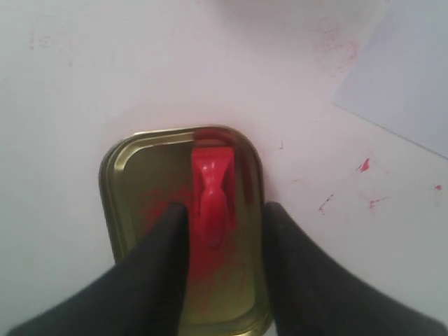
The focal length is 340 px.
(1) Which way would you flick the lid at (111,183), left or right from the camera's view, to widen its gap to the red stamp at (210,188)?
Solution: left
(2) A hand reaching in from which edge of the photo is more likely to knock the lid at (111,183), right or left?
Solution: left
